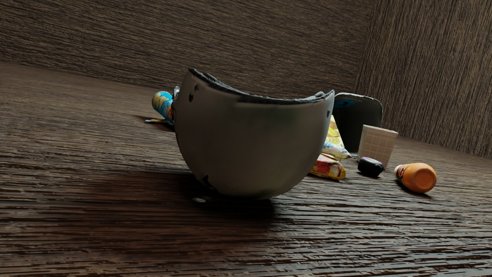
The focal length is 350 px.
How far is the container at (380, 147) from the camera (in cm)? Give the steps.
Opposite edges: (396, 132), (384, 169)
Real size: about 11.4 cm
Size in the image = sqrt((396 - 384)^2 + (169 - 132)^2) = 39 px
Distance = focal length * real size / size in the image = 350 * 11.4 / 39 = 102.3 cm
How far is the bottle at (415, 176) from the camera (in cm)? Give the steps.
Opposite edges: (394, 177), (436, 177)
Real size: about 9.8 cm
Size in the image = 436 - 394 = 42 px
Distance = focal length * real size / size in the image = 350 * 9.8 / 42 = 81.7 cm
